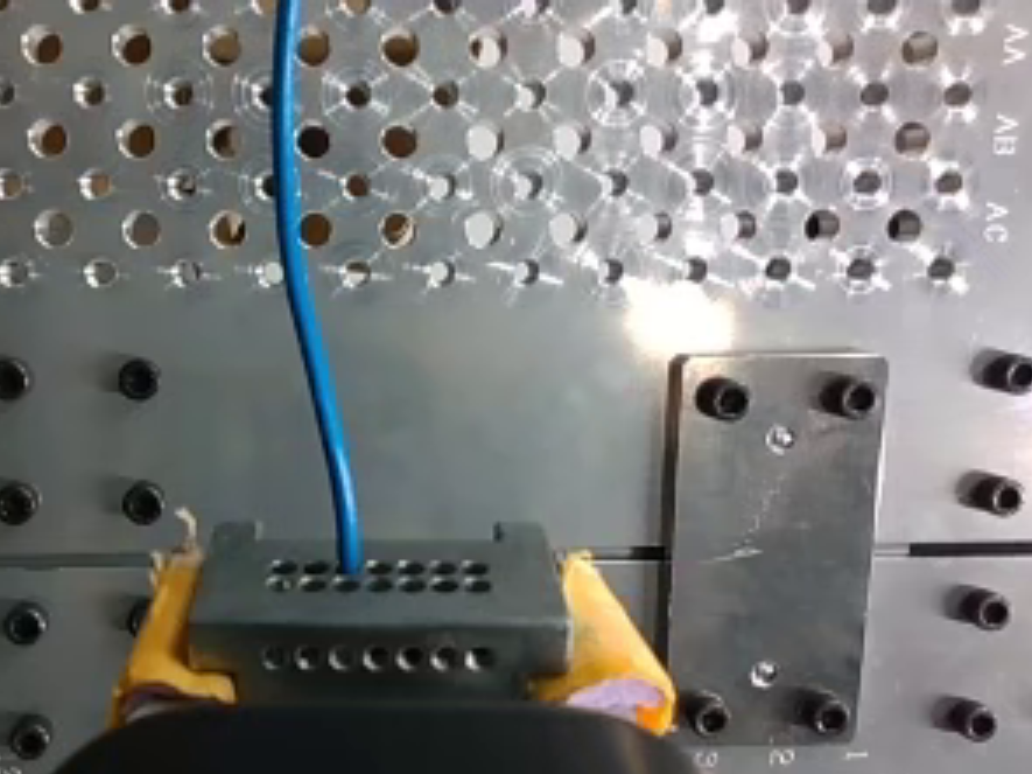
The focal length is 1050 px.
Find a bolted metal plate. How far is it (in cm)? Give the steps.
Location: (774, 474)
Edge pixels: (768, 740), (781, 358)
Apparent size = √((781 - 768)² + (740 - 358)²) = 382 px
Physical size ≈ 9.8 cm
Distance = focal length × physical size / apparent size = 1050 × 9.8 / 382 = 26.9 cm
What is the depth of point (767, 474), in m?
0.26
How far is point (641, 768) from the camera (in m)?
0.08
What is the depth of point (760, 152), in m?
0.25
